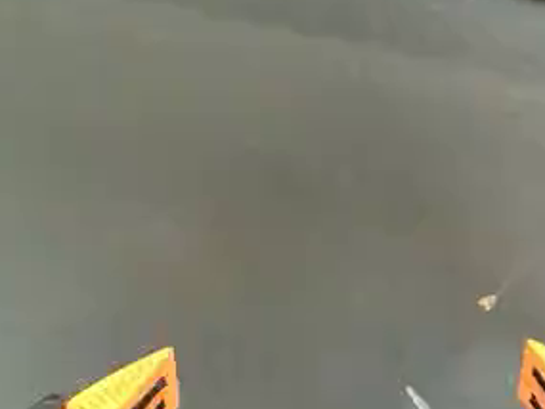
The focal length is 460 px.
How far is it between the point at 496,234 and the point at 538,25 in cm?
7.3

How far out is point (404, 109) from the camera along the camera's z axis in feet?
0.526

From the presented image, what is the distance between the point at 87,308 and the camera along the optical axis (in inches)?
7.88

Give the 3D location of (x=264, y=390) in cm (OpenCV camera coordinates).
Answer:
(-0.4, 8.5, 20.1)

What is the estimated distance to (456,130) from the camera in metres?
0.159

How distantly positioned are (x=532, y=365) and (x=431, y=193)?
7.6 centimetres

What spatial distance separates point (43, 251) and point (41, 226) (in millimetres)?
10

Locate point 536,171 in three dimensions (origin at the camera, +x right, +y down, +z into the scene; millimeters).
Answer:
(97, -13, 158)

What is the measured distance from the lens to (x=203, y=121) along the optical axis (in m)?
0.173

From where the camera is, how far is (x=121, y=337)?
0.202 m

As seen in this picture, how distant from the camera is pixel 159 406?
16.9cm

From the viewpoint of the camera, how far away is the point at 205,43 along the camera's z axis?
166mm

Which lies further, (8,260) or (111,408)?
(8,260)

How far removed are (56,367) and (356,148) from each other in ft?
0.538

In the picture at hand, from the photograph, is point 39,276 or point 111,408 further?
point 39,276

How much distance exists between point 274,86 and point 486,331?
5.12 inches

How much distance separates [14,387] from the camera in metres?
0.218

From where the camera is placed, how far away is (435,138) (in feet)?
0.529

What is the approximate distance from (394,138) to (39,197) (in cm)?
13.6

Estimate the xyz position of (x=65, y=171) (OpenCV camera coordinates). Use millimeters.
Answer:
(-76, -11, 185)
